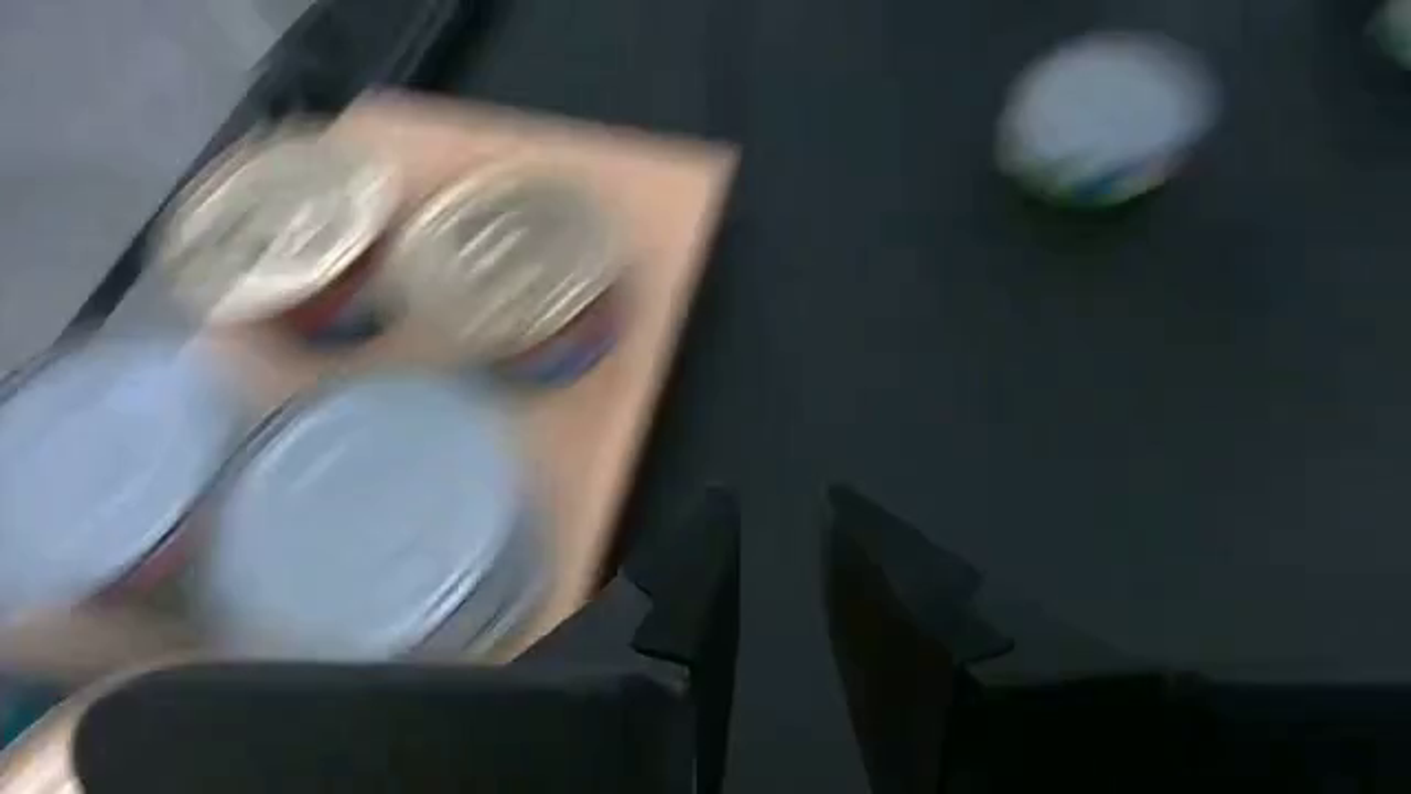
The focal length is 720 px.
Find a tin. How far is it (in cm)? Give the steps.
Location: (501, 272)
Edge pixels: (428, 202), (617, 336)
Apparent span = √((617 - 428)² + (336 - 202)²) = 232 px
Physical span ≈ 8.8 cm
Depth = focal length × physical span / apparent span = 720 × 8.8 / 232 = 27.3 cm
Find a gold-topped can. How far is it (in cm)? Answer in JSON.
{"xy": [276, 221], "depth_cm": 27.1}
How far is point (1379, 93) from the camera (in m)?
0.39
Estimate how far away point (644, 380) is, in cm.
28.2
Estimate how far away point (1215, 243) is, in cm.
35.4
